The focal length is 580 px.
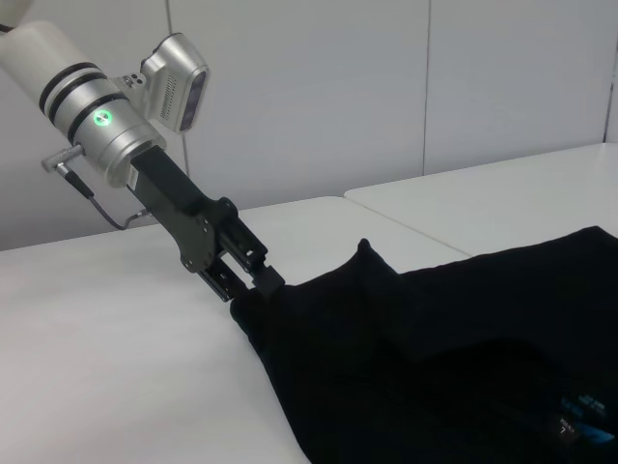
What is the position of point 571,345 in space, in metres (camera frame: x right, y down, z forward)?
(0.195, 0.086, 0.450)

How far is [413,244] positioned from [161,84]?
32.7 centimetres

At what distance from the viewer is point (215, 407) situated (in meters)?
0.395

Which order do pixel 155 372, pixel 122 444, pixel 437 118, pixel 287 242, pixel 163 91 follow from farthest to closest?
pixel 437 118, pixel 287 242, pixel 163 91, pixel 155 372, pixel 122 444

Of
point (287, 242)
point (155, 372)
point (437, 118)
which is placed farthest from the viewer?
point (437, 118)

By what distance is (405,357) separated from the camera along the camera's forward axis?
1.409 feet

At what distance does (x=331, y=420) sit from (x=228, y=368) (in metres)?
0.103

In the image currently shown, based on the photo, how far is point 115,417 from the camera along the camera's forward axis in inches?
15.33

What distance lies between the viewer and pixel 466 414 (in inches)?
14.52

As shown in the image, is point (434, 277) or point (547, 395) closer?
point (547, 395)

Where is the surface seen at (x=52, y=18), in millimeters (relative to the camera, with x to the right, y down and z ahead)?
(-312, -254, 701)

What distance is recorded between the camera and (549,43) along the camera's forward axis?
102.7 cm

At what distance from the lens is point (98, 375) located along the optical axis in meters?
0.437

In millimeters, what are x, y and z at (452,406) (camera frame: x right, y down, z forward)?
(88, 111, 376)

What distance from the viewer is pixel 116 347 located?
0.474m

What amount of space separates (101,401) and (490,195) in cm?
61.9

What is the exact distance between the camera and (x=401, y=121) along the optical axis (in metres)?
0.952

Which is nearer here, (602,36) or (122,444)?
(122,444)

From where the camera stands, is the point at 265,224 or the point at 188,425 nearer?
the point at 188,425

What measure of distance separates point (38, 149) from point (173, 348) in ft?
1.330

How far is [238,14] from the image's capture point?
2.582 feet

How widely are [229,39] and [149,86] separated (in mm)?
305

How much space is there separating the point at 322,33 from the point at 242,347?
539 millimetres
